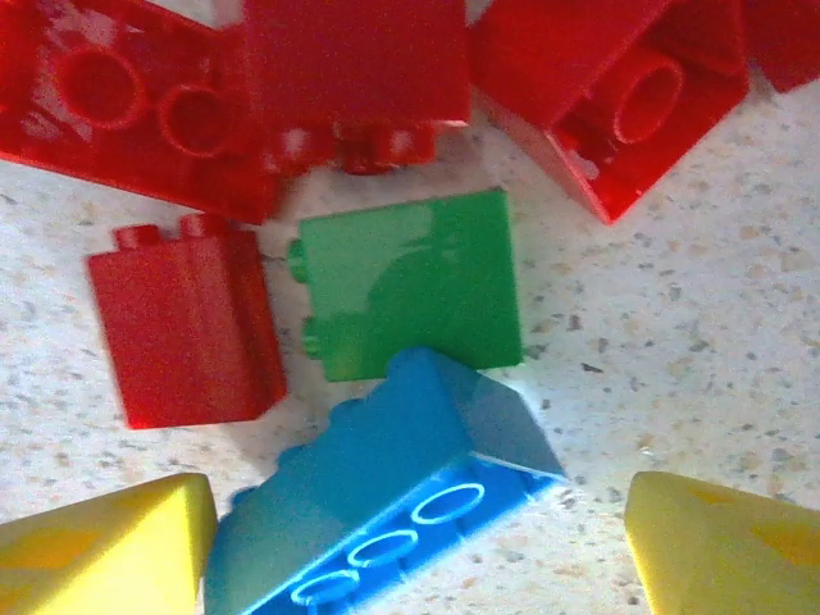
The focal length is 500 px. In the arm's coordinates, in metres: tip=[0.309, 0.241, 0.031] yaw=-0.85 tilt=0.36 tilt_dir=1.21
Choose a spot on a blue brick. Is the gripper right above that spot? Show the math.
Blue brick: pixel (386, 514)
Spot straight below the gripper: (419, 498)
Error right in the image ≈ -0.001 m
Error up in the image ≈ 0.009 m, ignoring height (the point only appears below the landing spot because of the viewpoint)
Image right, in the arm's axes = (cos(yaw), sin(yaw)) = (cos(-0.85), sin(-0.85)) = (0.660, -0.751)
Image up, in the arm's axes = (-sin(yaw), cos(yaw)) = (0.751, 0.660)
Move = error right × image right + error up × image up = -0.001 × (0.660, -0.751) + 0.009 × (0.751, 0.660) = (0.006, 0.007) m
Goal = tip + move = (0.309, 0.241) + (0.006, 0.007) = (0.315, 0.248) m
Distance to move = √(0.006² + 0.007²) = 0.009 m
Lined up (within 0.02 m)? 0.009 < 0.02, so yes
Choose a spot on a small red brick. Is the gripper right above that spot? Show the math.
Small red brick: pixel (186, 322)
Spot straight below the gripper: (419, 498)
Error right in the image ≈ -0.048 m
Error up in the image ≈ 0.032 m
Image right, in the arm's axes = (cos(yaw), sin(yaw)) = (cos(-0.85), sin(-0.85)) = (0.660, -0.751)
Image up, in the arm's axes = (-sin(yaw), cos(yaw)) = (0.751, 0.660)
Move = error right × image right + error up × image up = -0.048 × (0.660, -0.751) + 0.032 × (0.751, 0.660) = (-0.008, 0.057) m
Goal = tip + move = (0.309, 0.241) + (-0.008, 0.057) = (0.301, 0.298) m
Distance to move = √((-0.008)² + 0.057²) = 0.058 m
Lined up (within 0.02 m)? 0.058 ≥ 0.02, so no
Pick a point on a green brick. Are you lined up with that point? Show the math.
Green brick: pixel (410, 283)
Spot straight below the gripper: (419, 498)
Error right in the image ≈ -0.003 m
Error up in the image ≈ 0.040 m
Image right, in the arm's axes = (cos(yaw), sin(yaw)) = (cos(-0.85), sin(-0.85)) = (0.660, -0.751)
Image up, in the arm's axes = (-sin(yaw), cos(yaw)) = (0.751, 0.660)
Move = error right × image right + error up × image up = -0.003 × (0.660, -0.751) + 0.040 × (0.751, 0.660) = (0.028, 0.029) m
Goal = tip + move = (0.309, 0.241) + (0.028, 0.029) = (0.337, 0.270) m
Distance to move = √(0.028² + 0.029²) = 0.040 m
Lined up (within 0.02 m)? 0.040 ≥ 0.02, so no
